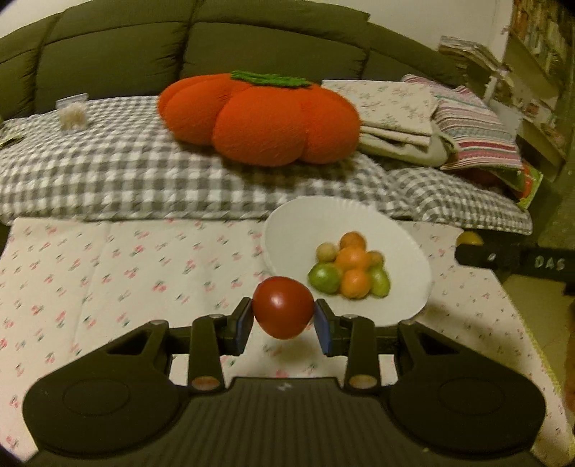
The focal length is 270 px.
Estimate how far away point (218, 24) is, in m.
0.615
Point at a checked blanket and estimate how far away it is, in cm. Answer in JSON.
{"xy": [107, 172], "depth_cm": 30.9}
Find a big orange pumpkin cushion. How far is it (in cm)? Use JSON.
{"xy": [262, 118], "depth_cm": 32.1}
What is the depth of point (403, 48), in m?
0.731
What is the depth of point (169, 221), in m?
0.330
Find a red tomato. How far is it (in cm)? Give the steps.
Location: (283, 307)
Edges: (254, 290), (308, 323)
Apparent span = √((308 - 254)² + (323 - 290)²) = 63 px
True span ≈ 3.5 cm
Depth = focal length · true span / apparent span = 270 · 3.5 / 63 = 15.0 cm
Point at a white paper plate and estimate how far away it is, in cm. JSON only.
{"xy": [298, 222], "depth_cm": 34.4}
